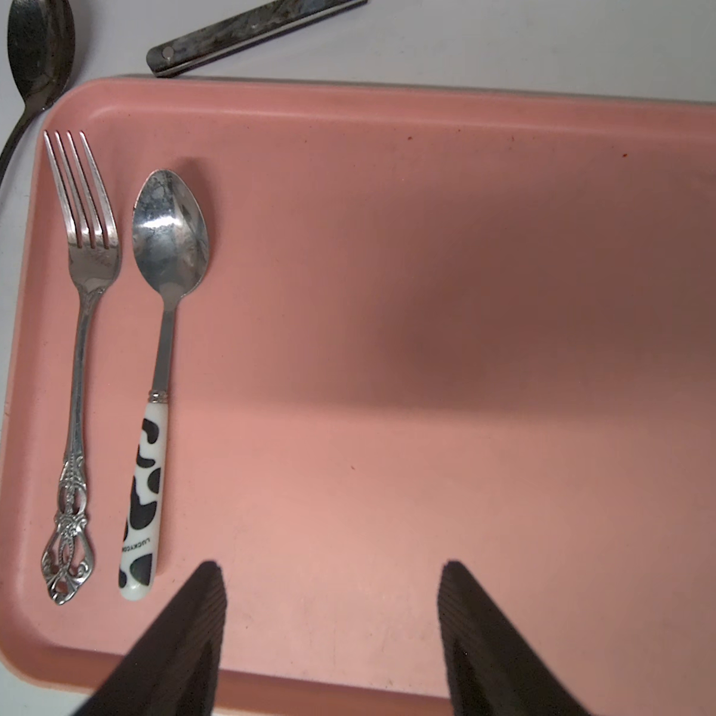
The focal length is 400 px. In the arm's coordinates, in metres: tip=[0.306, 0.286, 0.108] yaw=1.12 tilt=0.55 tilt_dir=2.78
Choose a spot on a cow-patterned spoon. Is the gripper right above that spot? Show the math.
Cow-patterned spoon: at (169, 230)
Going straight down, the gripper lands at: (341, 486)
Gap right in the picture ≈ -0.080 m
Gap up in the picture ≈ 0.111 m
Picture right, in the arm's axes = (cos(yaw), sin(yaw)) = (cos(1.12), sin(1.12)) = (0.436, 0.900)
Picture up, in the arm's axes = (-sin(yaw), cos(yaw)) = (-0.900, 0.436)
Move = gap right × picture right + gap up × picture up = -0.080 × (0.436, 0.900) + 0.111 × (-0.900, 0.436) = (-0.135, -0.024) m
Target = tip + move = (0.306, 0.286) + (-0.135, -0.024) = (0.171, 0.262) m
Distance to move = √((-0.135)² + (-0.024)²) = 0.137 m
Lined up (within 0.02 m)? 0.137 ≥ 0.02, so no
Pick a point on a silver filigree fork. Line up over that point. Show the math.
Silver filigree fork: at (78, 347)
Going straight down, the gripper lands at: (341, 486)
Gap right in the picture ≈ -0.130 m
Gap up in the picture ≈ 0.062 m
Picture right, in the arm's axes = (cos(yaw), sin(yaw)) = (cos(1.12), sin(1.12)) = (0.436, 0.900)
Picture up, in the arm's axes = (-sin(yaw), cos(yaw)) = (-0.900, 0.436)
Move = gap right × picture right + gap up × picture up = -0.130 × (0.436, 0.900) + 0.062 × (-0.900, 0.436) = (-0.112, -0.090) m
Target = tip + move = (0.306, 0.286) + (-0.112, -0.090) = (0.194, 0.196) m
Distance to move = √((-0.112)² + (-0.090)²) = 0.144 m
Lined up to begin with (within 0.02 m)? 0.144 ≥ 0.02, so no
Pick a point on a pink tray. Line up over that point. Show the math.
Pink tray: at (561, 309)
Going straight down, the gripper lands at: (341, 486)
Gap right in the picture ≈ 0.104 m
Gap up in the picture ≈ 0.078 m
Picture right, in the arm's axes = (cos(yaw), sin(yaw)) = (cos(1.12), sin(1.12)) = (0.436, 0.900)
Picture up, in the arm's axes = (-sin(yaw), cos(yaw)) = (-0.900, 0.436)
Move = gap right × picture right + gap up × picture up = 0.104 × (0.436, 0.900) + 0.078 × (-0.900, 0.436) = (-0.025, 0.128) m
Target = tip + move = (0.306, 0.286) + (-0.025, 0.128) = (0.281, 0.414) m
Distance to move = √((-0.025)² + 0.128²) = 0.130 m
Lined up to begin with (within 0.02 m)? 0.130 ≥ 0.02, so no
